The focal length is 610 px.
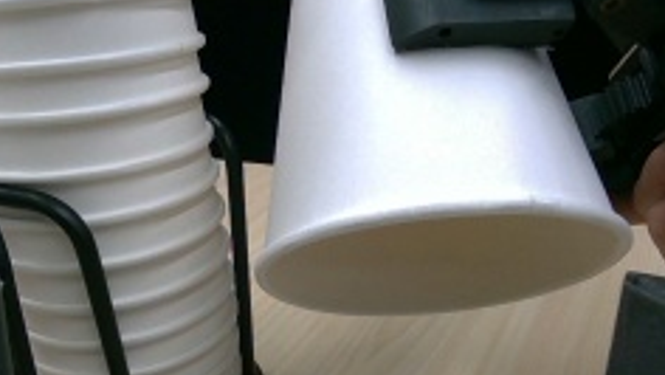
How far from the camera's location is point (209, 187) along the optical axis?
20.4 centimetres

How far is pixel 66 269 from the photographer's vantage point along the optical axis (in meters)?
0.177

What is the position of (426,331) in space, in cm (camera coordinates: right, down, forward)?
(4.8, 7.4, 31.8)

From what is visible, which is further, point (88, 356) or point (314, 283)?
point (88, 356)

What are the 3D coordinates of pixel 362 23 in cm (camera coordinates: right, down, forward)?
(0.7, -4.1, 16.2)

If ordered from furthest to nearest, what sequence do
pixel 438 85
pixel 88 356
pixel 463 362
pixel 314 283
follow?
pixel 463 362 → pixel 88 356 → pixel 314 283 → pixel 438 85

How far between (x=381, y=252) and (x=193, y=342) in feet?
0.286

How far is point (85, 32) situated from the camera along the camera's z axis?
16.4 cm

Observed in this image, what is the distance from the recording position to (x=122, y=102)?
0.562ft

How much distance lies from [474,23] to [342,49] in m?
0.033

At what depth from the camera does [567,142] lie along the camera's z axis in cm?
15.1

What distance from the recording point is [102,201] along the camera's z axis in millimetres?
175

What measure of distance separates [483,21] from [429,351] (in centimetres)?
19.5

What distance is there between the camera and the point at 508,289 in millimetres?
179

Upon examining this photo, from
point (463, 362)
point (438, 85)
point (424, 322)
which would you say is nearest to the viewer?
point (438, 85)

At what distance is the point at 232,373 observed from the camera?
9.20 inches

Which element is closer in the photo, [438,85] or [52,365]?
[438,85]

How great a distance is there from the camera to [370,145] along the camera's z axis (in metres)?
0.142

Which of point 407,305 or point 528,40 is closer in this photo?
point 528,40

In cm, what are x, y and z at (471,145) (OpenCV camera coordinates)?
(2.9, -0.9, 13.8)

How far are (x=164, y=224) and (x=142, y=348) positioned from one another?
0.146 ft

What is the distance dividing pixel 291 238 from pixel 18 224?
91mm
